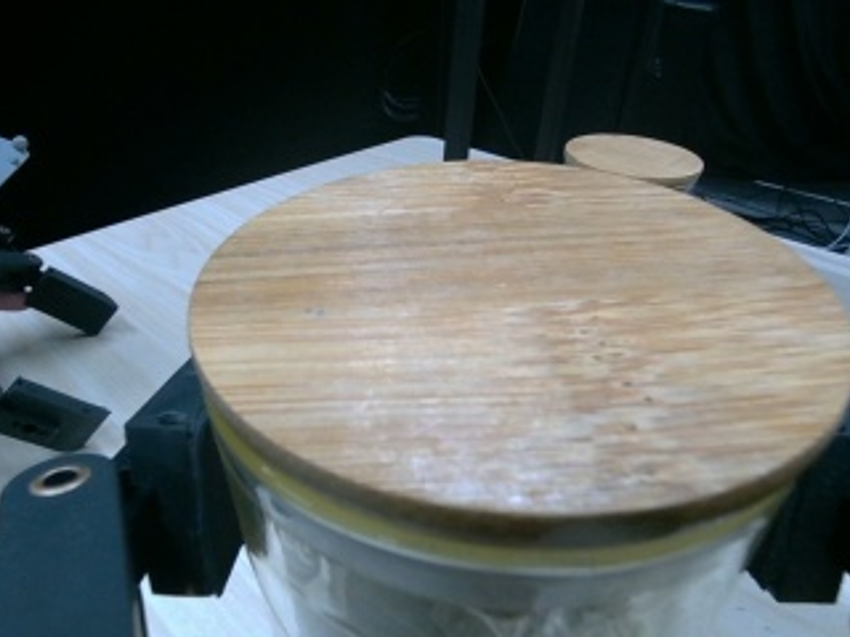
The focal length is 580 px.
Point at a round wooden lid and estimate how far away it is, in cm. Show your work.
Location: (641, 157)
Edges: (570, 142), (699, 171)
Apparent size = sqrt((699 - 570)^2 + (171 - 142)^2) = 132 px
Physical size ≈ 6.5 cm
Distance from the camera = focal length * physical size / apparent size = 580 * 6.5 / 132 = 28.6 cm
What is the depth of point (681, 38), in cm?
171.0
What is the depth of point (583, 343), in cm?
6.3
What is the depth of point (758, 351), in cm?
6.2
